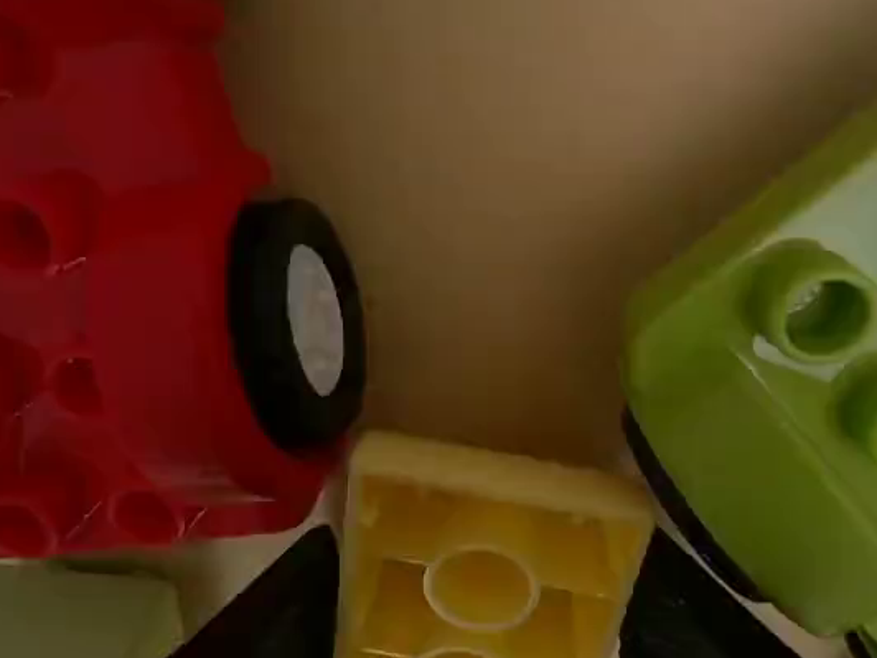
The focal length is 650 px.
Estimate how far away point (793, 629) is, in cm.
10.0
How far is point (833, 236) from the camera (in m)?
0.057
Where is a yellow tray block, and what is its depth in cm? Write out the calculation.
Pixel: (492, 564)
Opposite edges: (343, 570), (627, 601)
Size in pixels = √((627 - 343)² + (601 - 570)²) = 286 px
Real size ≈ 3.2 cm
Distance from the camera = focal length × real size / size in pixels = 650 × 3.2 / 286 = 7.3 cm
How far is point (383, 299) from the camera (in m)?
0.084
